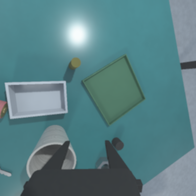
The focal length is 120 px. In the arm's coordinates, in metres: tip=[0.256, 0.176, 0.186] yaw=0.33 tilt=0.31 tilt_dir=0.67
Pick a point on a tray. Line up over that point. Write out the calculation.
Tray: pixel (36, 98)
Going straight down, the gripper lands at: (74, 115)
Error right in the image ≈ -0.084 m
Error up in the image ≈ 0.049 m
Image right, in the arm's axes = (cos(yaw), sin(yaw)) = (cos(0.33), sin(0.33)) = (0.946, 0.324)
Image up, in the arm's axes = (-sin(yaw), cos(yaw)) = (-0.324, 0.946)
Move = error right · image right + error up · image up = -0.084 · (0.946, 0.324) + 0.049 · (-0.324, 0.946) = (-0.095, 0.019) m
New position = tip + move = (0.256, 0.176) + (-0.095, 0.019) = (0.161, 0.195) m
Length of the move = √((-0.095)² + 0.019²) = 0.097 m
Already lined up (within 0.02 m)? 0.097 ≥ 0.02, so no
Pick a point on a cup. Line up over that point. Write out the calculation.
Cup: pixel (48, 151)
Going straight down, the gripper lands at: (74, 115)
Error right in the image ≈ -0.064 m
Error up in the image ≈ -0.068 m
Image right, in the arm's axes = (cos(yaw), sin(yaw)) = (cos(0.33), sin(0.33)) = (0.946, 0.324)
Image up, in the arm's axes = (-sin(yaw), cos(yaw)) = (-0.324, 0.946)
Move = error right · image right + error up · image up = -0.064 · (0.946, 0.324) + (-0.068) · (-0.324, 0.946) = (-0.039, -0.085) m
New position = tip + move = (0.256, 0.176) + (-0.039, -0.085) = (0.217, 0.091) m
Length of the move = √((-0.039)² + (-0.085)²) = 0.094 m
Already lined up (within 0.02 m)? 0.094 ≥ 0.02, so no
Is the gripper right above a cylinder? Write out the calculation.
Cylinder: pixel (74, 63)
Going straight down, the gripper lands at: (74, 115)
Error right in the image ≈ -0.004 m
Error up in the image ≈ 0.120 m
Image right, in the arm's axes = (cos(yaw), sin(yaw)) = (cos(0.33), sin(0.33)) = (0.946, 0.324)
Image up, in the arm's axes = (-sin(yaw), cos(yaw)) = (-0.324, 0.946)
Move = error right · image right + error up · image up = -0.004 · (0.946, 0.324) + 0.120 · (-0.324, 0.946) = (-0.043, 0.112) m
New position = tip + move = (0.256, 0.176) + (-0.043, 0.112) = (0.213, 0.288) m
Length of the move = √((-0.043)² + 0.112²) = 0.120 m
Lined up (within 0.02 m)? 0.120 ≥ 0.02, so no
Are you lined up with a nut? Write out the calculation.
Nut: pixel (102, 162)
Going straight down, the gripper lands at: (74, 115)
Error right in the image ≈ 0.067 m
Error up in the image ≈ -0.133 m
Image right, in the arm's axes = (cos(yaw), sin(yaw)) = (cos(0.33), sin(0.33)) = (0.946, 0.324)
Image up, in the arm's axes = (-sin(yaw), cos(yaw)) = (-0.324, 0.946)
Move = error right · image right + error up · image up = 0.067 · (0.946, 0.324) + (-0.133) · (-0.324, 0.946) = (0.106, -0.104) m
New position = tip + move = (0.256, 0.176) + (0.106, -0.104) = (0.362, 0.072) m
Length of the move = √(0.106² + (-0.104)²) = 0.148 m
Lined up (within 0.02 m)? 0.148 ≥ 0.02, so no
